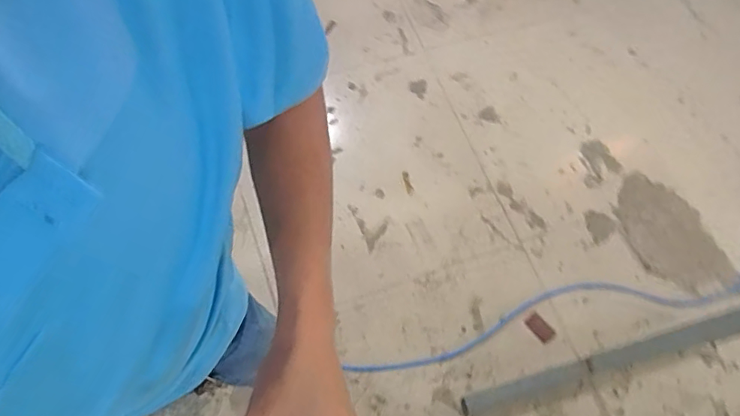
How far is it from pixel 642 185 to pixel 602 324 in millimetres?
535

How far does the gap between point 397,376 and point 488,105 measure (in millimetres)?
996

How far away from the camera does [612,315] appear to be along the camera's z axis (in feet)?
5.092

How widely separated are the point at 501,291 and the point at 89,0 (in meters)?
1.492

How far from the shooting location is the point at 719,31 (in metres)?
2.058

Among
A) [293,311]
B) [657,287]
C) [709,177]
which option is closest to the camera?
[293,311]

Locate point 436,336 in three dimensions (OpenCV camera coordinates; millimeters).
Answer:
(194, 377, 1492)

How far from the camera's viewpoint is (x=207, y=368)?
64.1 cm

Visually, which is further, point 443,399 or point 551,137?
point 551,137

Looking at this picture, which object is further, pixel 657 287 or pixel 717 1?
pixel 717 1

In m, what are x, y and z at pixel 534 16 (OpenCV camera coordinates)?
(0.651, -0.758, 2.014)

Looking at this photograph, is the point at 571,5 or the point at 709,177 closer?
the point at 709,177

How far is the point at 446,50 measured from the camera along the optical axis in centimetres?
192.0

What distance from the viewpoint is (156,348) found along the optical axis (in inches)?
15.33

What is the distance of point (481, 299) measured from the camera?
1.548 meters

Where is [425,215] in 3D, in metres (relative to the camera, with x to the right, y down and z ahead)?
(0.178, 0.025, 1.641)

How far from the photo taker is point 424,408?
1418 millimetres

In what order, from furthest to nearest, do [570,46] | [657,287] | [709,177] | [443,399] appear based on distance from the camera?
1. [570,46]
2. [709,177]
3. [657,287]
4. [443,399]

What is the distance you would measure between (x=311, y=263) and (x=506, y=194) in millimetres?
1398

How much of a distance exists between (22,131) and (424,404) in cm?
139.2

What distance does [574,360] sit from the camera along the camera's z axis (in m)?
1.496

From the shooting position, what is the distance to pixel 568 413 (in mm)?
1440

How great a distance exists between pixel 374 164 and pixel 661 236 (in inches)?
38.67
